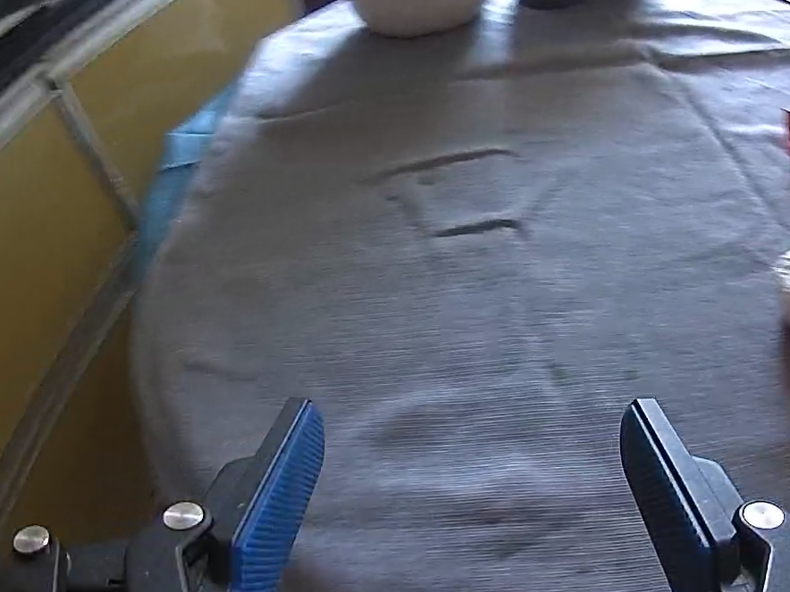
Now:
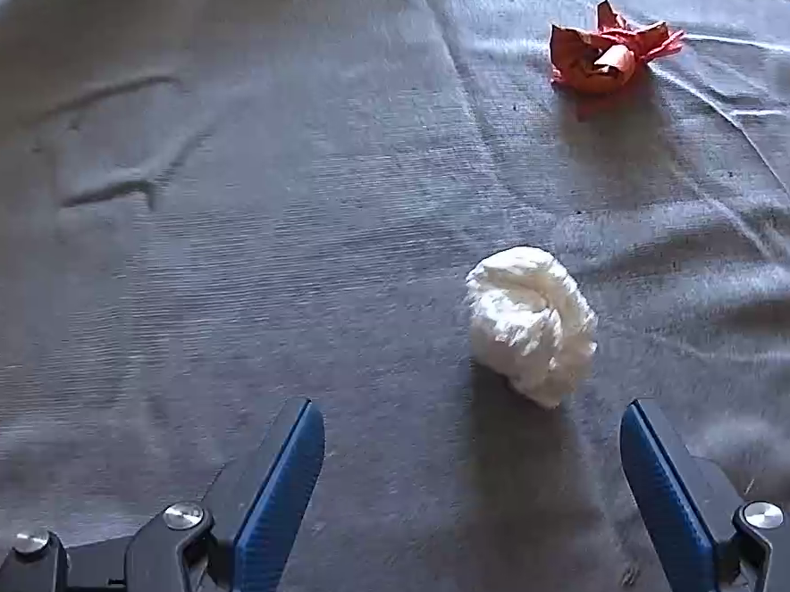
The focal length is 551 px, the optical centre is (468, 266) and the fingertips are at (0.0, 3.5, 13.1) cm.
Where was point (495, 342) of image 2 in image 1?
out of view
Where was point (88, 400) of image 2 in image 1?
[486, 371]
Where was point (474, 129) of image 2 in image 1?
[748, 185]
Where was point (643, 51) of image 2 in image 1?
out of view
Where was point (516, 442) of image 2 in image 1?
out of view
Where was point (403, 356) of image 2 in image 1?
[736, 329]
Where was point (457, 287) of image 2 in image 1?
[762, 285]
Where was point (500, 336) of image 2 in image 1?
out of view
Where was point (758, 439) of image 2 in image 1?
out of view
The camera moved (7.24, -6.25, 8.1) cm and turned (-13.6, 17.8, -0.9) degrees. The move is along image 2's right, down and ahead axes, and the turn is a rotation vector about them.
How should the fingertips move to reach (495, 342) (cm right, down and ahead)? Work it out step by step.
Match in image 1: out of view, so can't triangulate
Estimated depth ≈ 16.8 cm
Right of the camera = (x - centre x) · depth / focal length = (495 - 468) · 16.8 / 551 = 0.8 cm
Down from the camera = (y - centre y) · depth / focal length = (342 - 266) · 16.8 / 551 = 2.3 cm
From the fingertips = (right, down, depth) - fingertips = (0.8, 2.3, 16.8) - (0.0, 3.5, 13.1) = (0.8, -1.2, 3.7) cm
Would the fingertips close on that exact spot? no
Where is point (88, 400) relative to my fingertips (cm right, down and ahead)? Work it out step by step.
Match in image 1: (486, 371)
Lens distortion: too large to triangulate
Estimated depth ≈ 16.6 cm
Right of the camera ≈ -14.3 cm
Down from the camera ≈ 5.0 cm
From the fingertips = (right, down, depth) - fingertips = (-14.3, 5.0, 16.6) - (0.0, 3.5, 13.1) = (-14.3, 1.5, 3.5) cm
Would the fingertips close on that exact spot? no
